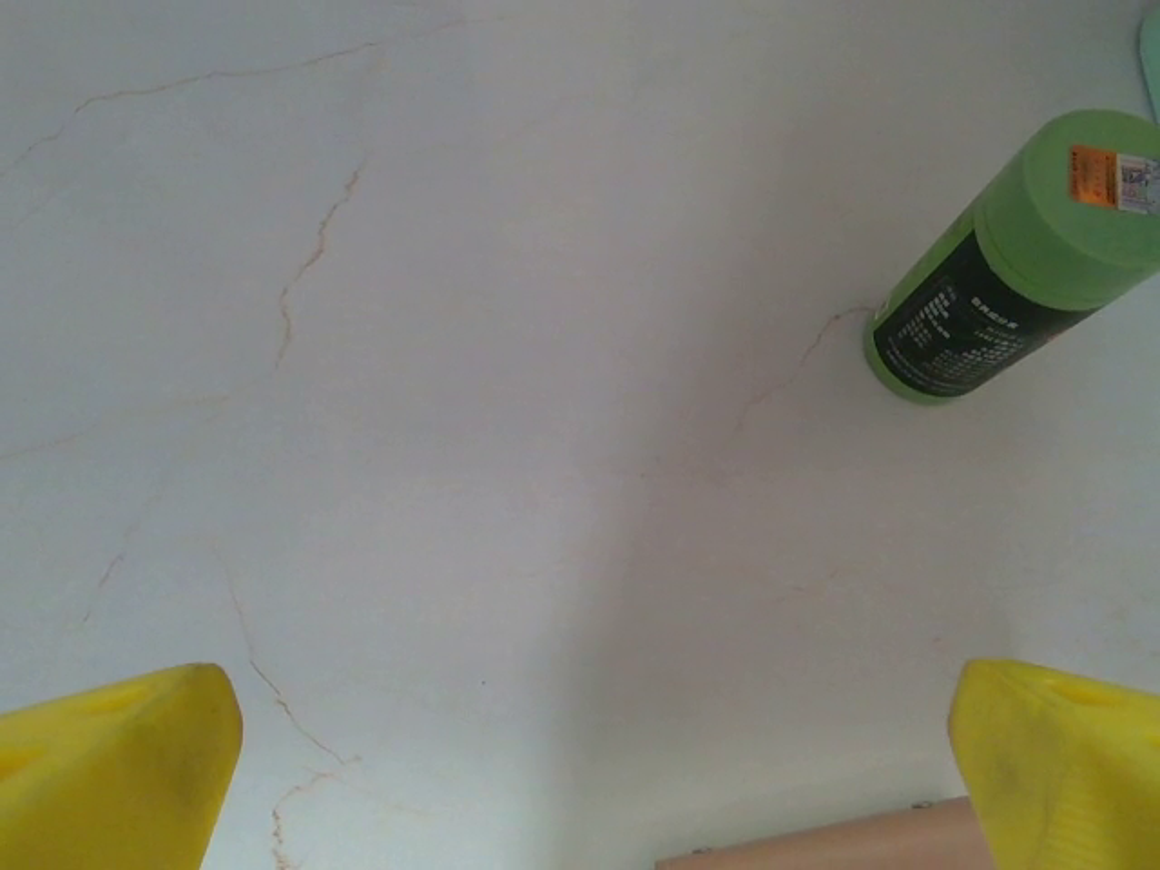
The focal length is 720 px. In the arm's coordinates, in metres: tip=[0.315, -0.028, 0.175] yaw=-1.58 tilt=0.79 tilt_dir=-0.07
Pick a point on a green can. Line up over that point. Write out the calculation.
Green can: at (1057, 236)
Going straight down, the gripper lands at: (566, 689)
Offset right in the image ≈ 0.124 m
Offset up in the image ≈ 0.108 m
Image right, in the arm's axes = (cos(yaw), sin(yaw)) = (cos(-1.58), sin(-1.58)) = (-0.009, -1.000)
Image up, in the arm's axes = (-sin(yaw), cos(yaw)) = (1.000, -0.009)
Move = offset right · image right + offset up · image up = 0.124 · (-0.009, -1.000) + 0.108 · (1.000, -0.009) = (0.107, -0.125) m
Goal = tip + move = (0.315, -0.028) + (0.107, -0.125) = (0.422, -0.153) m
Distance to move = √(0.107² + (-0.125)²) = 0.165 m
Lined up already (within 0.02 m)? 0.165 ≥ 0.02, so no
